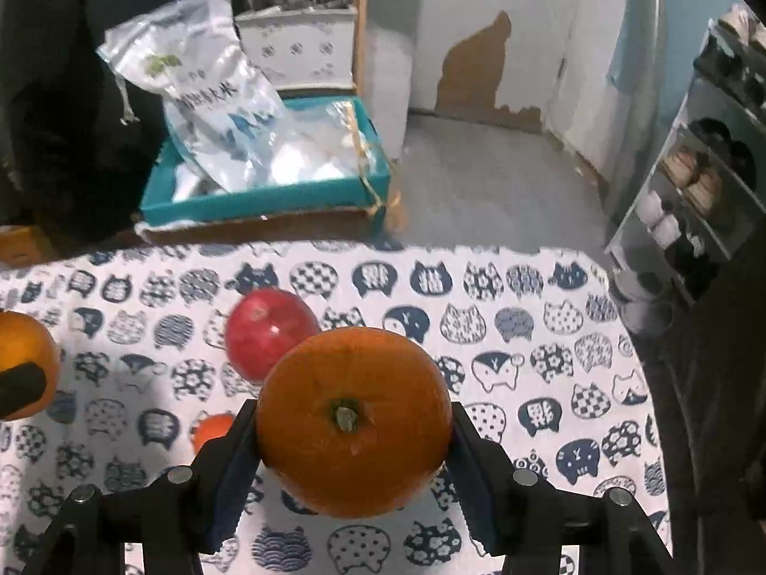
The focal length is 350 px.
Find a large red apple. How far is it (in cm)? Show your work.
Pixel: (271, 321)
Edges: (229, 360), (299, 299)
Size in pixels = √((299 - 229)² + (360 - 299)²) = 93 px
Real size ≈ 6.4 cm
Distance from the camera = focal length × real size / size in pixels = 350 × 6.4 / 93 = 24.1 cm
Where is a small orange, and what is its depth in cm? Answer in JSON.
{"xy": [353, 408], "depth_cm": 8.8}
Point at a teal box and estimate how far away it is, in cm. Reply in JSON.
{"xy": [324, 194], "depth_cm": 43.4}
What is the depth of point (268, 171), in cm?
44.5
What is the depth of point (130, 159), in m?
0.488
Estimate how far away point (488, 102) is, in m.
1.287
